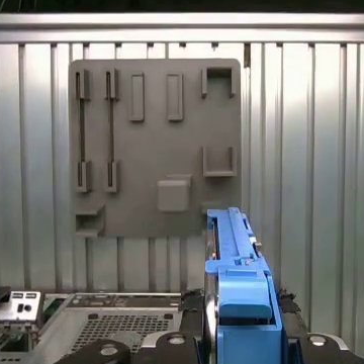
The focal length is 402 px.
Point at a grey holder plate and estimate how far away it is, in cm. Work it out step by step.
Pixel: (155, 148)
Opposite edges: (155, 59), (155, 236)
Size in pixels = 236 − 59 = 177 px
True size ≈ 21.8 cm
Depth = focal length × true size / size in pixels = 402 × 21.8 / 177 = 49.5 cm
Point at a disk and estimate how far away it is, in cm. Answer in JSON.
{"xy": [235, 279], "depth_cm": 14.0}
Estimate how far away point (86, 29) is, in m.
0.49
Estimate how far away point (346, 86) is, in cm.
49.4
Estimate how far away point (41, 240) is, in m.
0.50
